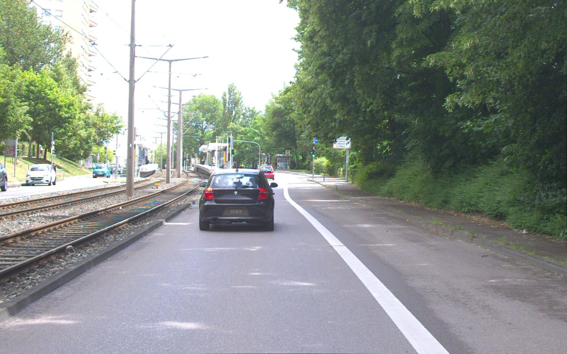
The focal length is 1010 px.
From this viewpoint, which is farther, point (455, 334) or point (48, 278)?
point (48, 278)

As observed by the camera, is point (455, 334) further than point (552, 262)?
No

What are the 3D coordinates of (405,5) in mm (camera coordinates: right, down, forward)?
(3752, -5045, 30599)

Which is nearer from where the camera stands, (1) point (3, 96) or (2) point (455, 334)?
(2) point (455, 334)

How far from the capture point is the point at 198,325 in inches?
380

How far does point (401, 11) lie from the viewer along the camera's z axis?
30.7 metres

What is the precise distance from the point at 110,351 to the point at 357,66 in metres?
26.4

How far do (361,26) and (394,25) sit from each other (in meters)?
1.77

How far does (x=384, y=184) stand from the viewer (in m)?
50.1

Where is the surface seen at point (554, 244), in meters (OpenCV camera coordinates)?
(4.88, 1.26, 18.08)

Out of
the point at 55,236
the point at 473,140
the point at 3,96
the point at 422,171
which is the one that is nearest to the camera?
the point at 55,236

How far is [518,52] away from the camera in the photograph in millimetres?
17886

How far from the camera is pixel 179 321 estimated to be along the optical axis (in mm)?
9767

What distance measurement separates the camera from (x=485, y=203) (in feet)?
88.2

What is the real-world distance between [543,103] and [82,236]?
1001 centimetres

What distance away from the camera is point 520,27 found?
689 inches

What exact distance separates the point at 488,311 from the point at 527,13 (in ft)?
27.9

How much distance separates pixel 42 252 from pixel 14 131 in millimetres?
56068

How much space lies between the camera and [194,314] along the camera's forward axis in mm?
10214

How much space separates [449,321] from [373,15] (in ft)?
72.1

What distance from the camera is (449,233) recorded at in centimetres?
2275

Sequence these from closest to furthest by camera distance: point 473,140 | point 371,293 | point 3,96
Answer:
1. point 371,293
2. point 473,140
3. point 3,96

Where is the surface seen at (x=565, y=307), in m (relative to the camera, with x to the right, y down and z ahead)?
(3.08, 1.45, 10.97)
